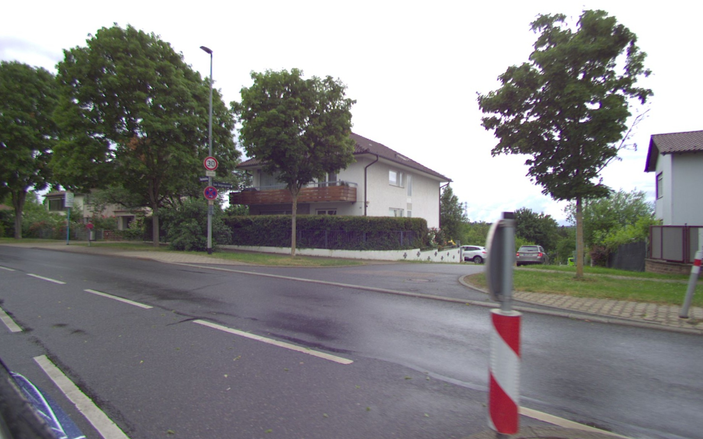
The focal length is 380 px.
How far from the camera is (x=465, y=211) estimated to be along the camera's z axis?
44.2 metres

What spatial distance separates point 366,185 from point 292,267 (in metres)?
12.6

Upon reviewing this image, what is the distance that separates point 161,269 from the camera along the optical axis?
12.3m

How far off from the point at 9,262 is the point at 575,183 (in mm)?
20568

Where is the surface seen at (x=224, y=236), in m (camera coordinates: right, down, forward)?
(-6.78, 0.89, 20.25)

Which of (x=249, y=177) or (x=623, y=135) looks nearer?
(x=623, y=135)

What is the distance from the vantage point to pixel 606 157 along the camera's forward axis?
399 inches

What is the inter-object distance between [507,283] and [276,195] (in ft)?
65.5

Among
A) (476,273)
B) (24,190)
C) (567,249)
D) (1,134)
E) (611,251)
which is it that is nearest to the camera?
(476,273)

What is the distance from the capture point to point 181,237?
17899 mm

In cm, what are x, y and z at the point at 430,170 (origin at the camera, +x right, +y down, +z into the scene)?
(777, -469, 3764)

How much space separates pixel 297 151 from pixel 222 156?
11.4m

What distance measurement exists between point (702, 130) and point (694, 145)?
3548 millimetres

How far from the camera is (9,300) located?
7.36 m

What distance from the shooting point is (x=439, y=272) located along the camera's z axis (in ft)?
43.3

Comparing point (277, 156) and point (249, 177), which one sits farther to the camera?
point (249, 177)

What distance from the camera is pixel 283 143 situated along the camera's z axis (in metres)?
14.5

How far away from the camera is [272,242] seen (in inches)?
875

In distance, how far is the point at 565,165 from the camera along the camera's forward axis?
10.4 metres

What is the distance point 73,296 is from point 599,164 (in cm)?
1277

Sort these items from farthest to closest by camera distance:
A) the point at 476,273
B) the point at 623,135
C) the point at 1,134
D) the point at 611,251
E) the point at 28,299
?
the point at 1,134
the point at 611,251
the point at 476,273
the point at 623,135
the point at 28,299

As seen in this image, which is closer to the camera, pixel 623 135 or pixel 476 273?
pixel 623 135

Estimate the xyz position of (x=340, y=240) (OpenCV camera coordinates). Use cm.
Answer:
(-60, 104, 1979)
